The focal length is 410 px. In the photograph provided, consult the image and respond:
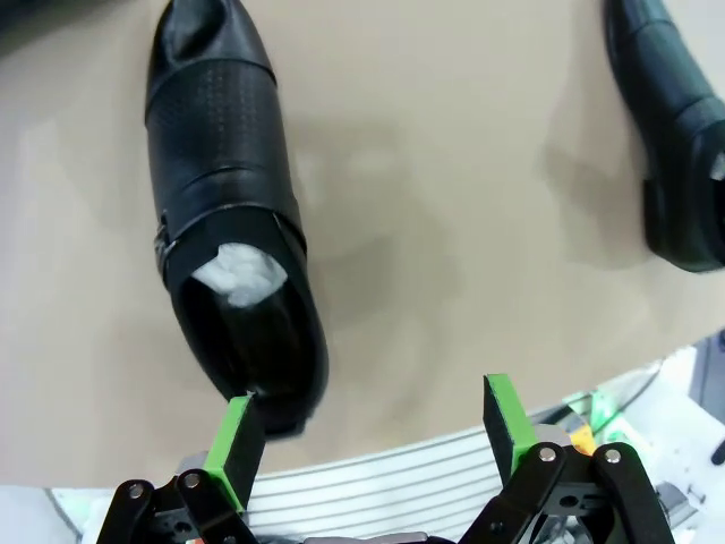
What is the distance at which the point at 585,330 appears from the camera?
0.33 metres

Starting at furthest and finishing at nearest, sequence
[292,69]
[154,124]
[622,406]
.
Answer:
1. [622,406]
2. [292,69]
3. [154,124]

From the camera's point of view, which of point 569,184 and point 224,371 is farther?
point 569,184

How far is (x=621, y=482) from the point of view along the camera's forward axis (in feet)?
0.24

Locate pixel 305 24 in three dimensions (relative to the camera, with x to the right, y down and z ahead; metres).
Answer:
(-0.039, -0.167, 0.234)

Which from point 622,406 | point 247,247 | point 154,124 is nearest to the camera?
point 247,247

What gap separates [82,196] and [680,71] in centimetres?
45.0

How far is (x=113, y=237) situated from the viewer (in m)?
0.25

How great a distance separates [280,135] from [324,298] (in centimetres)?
11.8

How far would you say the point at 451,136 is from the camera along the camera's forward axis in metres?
0.27

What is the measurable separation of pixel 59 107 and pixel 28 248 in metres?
0.11

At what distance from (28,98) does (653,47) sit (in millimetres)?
475

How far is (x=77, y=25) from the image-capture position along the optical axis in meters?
0.20

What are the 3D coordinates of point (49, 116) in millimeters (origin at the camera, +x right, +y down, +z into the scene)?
(-228, -117, 218)

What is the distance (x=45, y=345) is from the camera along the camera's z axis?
0.853ft

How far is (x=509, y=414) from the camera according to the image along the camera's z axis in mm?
109

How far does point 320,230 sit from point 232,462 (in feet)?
0.61

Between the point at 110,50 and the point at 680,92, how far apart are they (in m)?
0.41

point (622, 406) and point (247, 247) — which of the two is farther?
point (622, 406)

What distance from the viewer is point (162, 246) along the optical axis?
18.6cm

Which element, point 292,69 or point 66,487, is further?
point 66,487

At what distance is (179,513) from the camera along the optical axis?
0.09 meters

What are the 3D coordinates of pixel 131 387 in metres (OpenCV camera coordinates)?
(-0.183, 0.085, 0.280)
